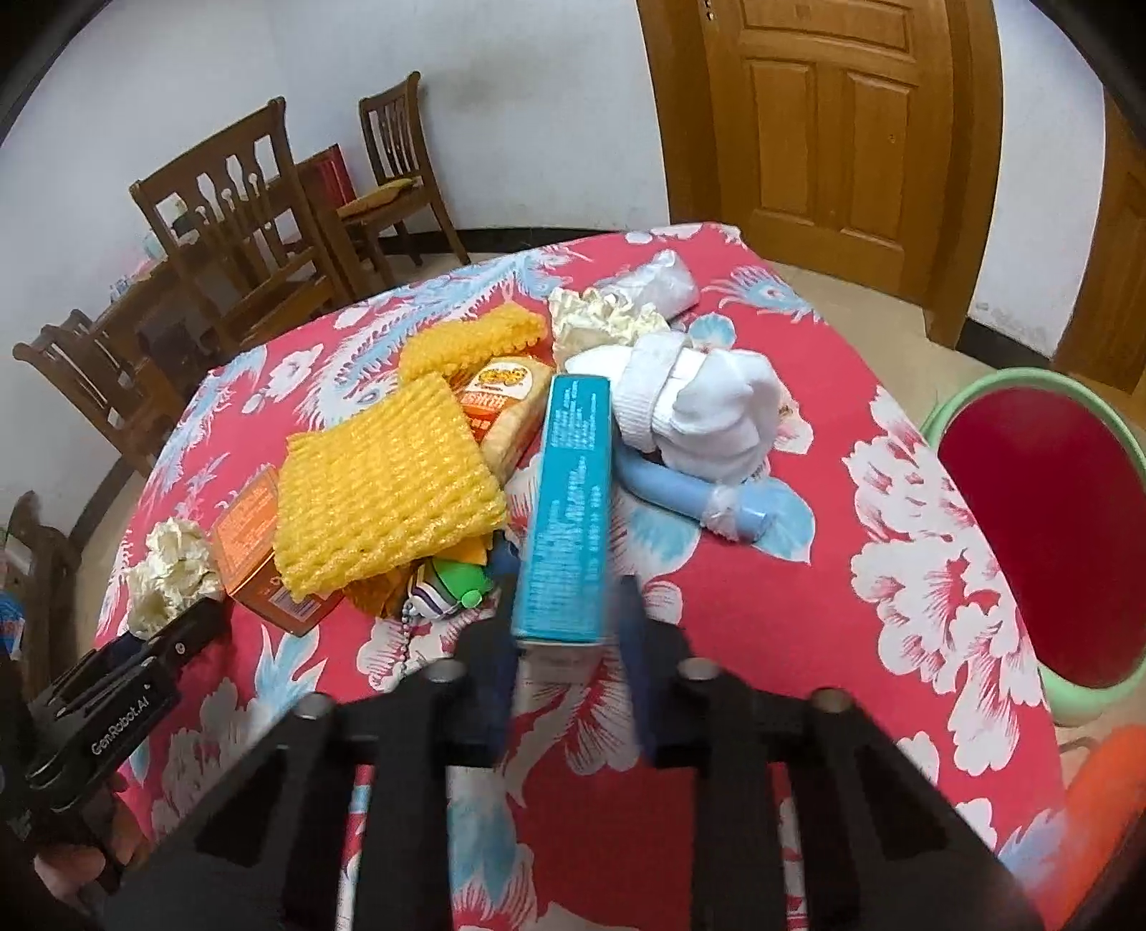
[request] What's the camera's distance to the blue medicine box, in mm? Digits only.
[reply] 100
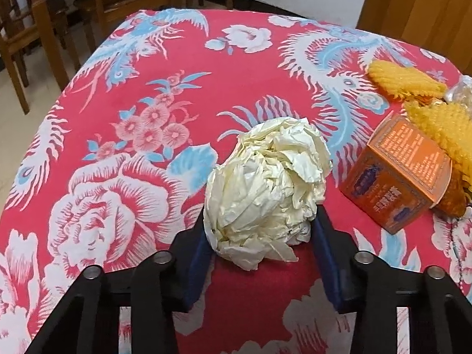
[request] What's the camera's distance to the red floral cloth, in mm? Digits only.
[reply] 139
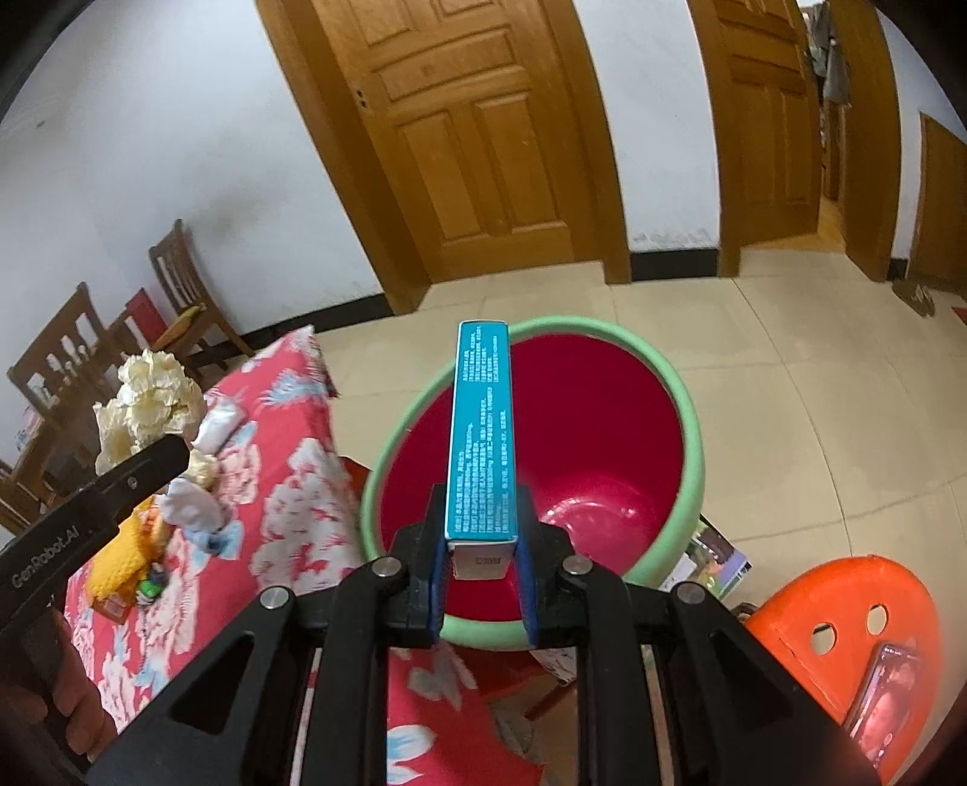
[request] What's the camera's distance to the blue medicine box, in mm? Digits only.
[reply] 103
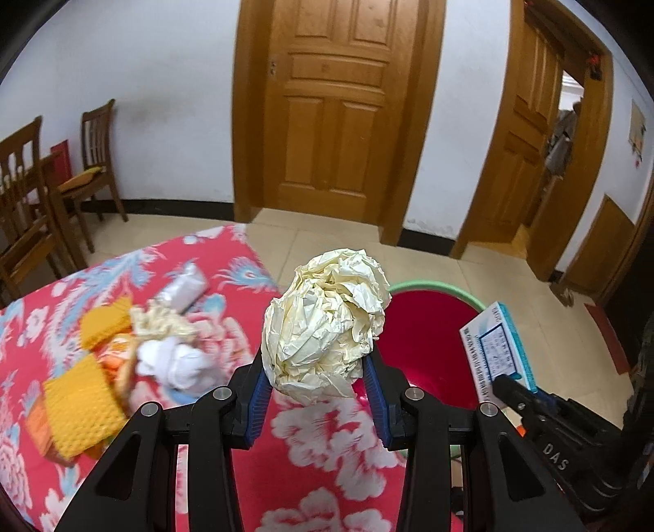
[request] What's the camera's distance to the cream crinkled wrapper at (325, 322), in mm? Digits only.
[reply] 94
